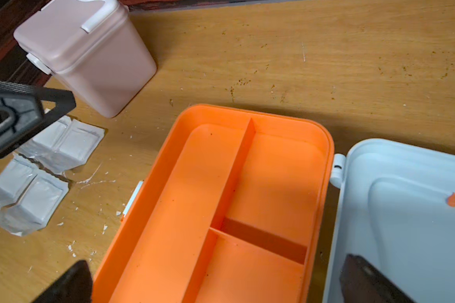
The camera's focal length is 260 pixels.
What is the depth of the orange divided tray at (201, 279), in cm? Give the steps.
Actual size ~ 15.9 cm
Edge pixels: (122, 225), (313, 261)
Apparent size = sqrt((313 - 122)**2 + (261 - 225)**2) = 194 px
Distance = focal length * actual size / apparent size = 260 * 15.9 / 194 = 21.3 cm
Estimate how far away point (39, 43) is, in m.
0.44
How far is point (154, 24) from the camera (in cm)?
67.6
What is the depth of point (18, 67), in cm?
68.5
